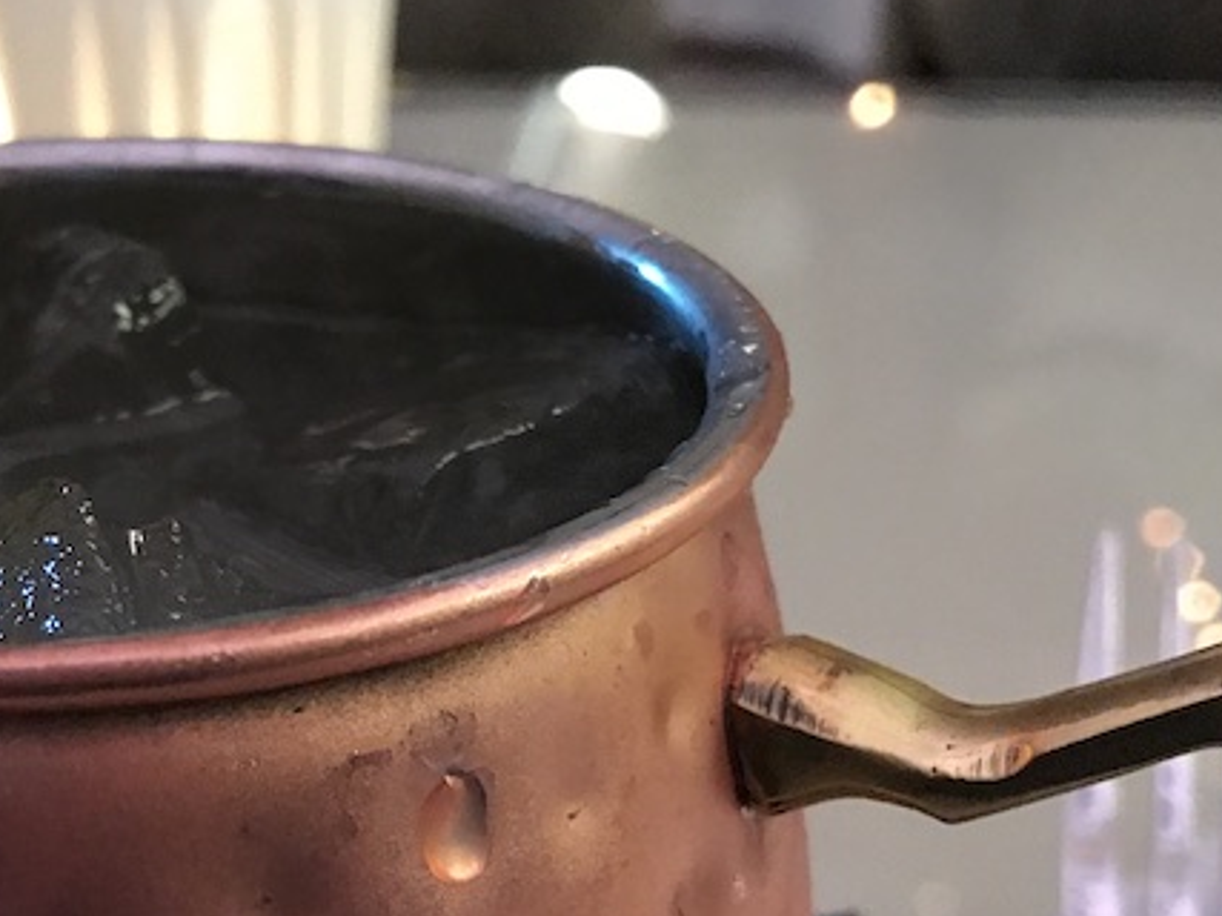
**camera distance: the mug rim less than the ice cube @ (x=459, y=433)? Answer yes or no.**
Yes.

**depth from camera for the dark drink @ (x=64, y=442)
I need it in meters. A rough figure will do. Tell me briefly.**
0.24 meters from the camera.

**Between the point at (x=41, y=264) and the point at (x=882, y=857), what's closest to the camera? Tell me briefly.**
It's the point at (x=41, y=264).

**Can you tell how far the point at (x=714, y=662) is from the camera? I need it in meters. A rough figure will do. Tell me briefly.**
It's about 0.21 meters away.

